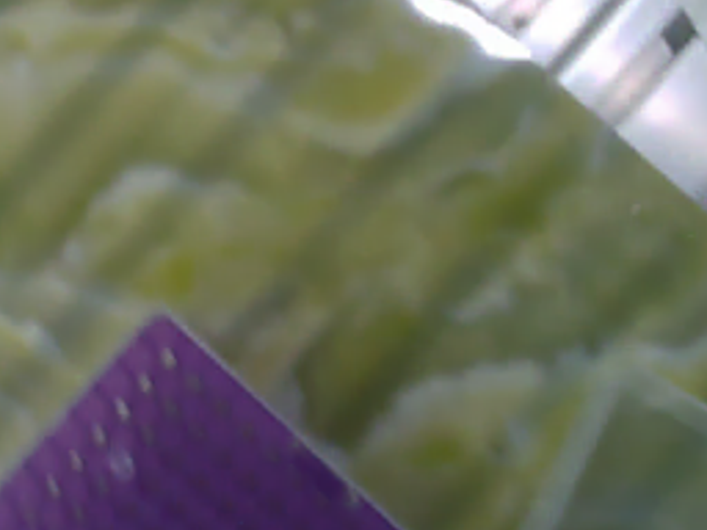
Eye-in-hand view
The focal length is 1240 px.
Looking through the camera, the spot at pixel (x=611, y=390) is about 351 mm away.
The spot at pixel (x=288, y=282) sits 343 mm from the camera.
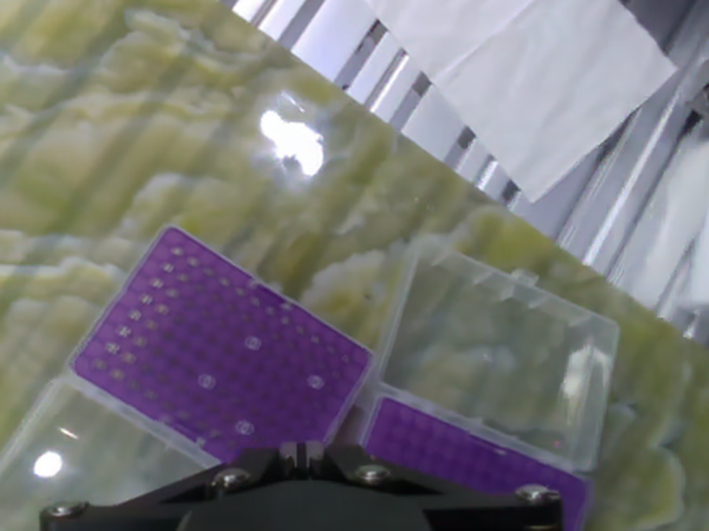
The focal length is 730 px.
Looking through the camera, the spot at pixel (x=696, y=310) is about 466 mm away.
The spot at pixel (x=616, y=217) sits 466 mm from the camera.
